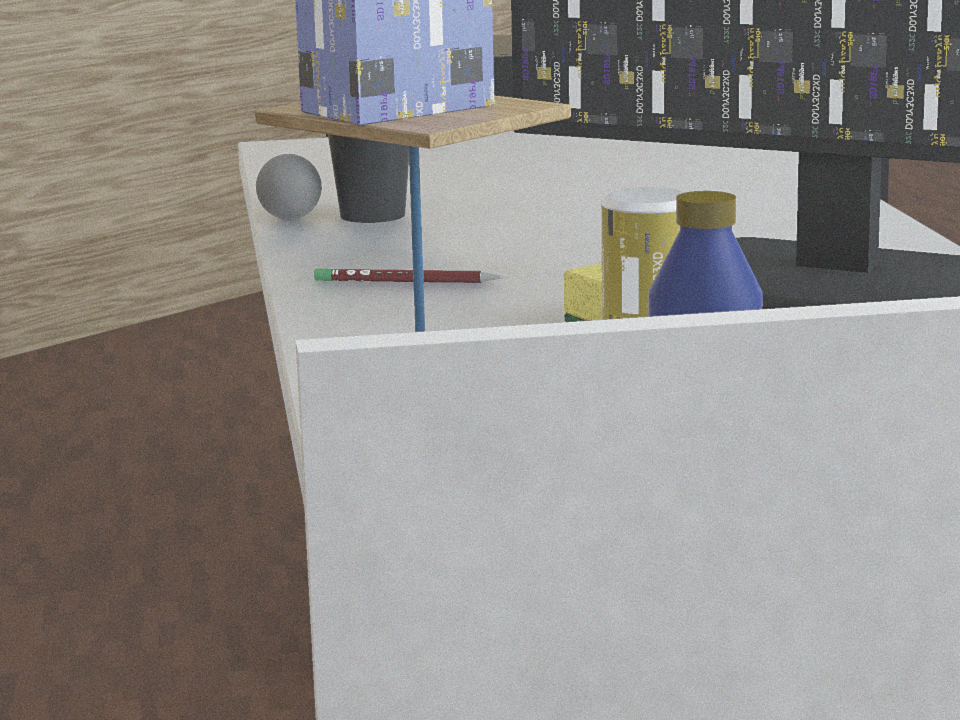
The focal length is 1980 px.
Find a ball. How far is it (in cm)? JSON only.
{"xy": [288, 186], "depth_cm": 168.4}
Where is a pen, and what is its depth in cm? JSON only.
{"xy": [403, 275], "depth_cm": 149.4}
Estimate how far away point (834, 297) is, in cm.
138.7
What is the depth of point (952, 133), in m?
1.384
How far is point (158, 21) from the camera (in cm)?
437.2
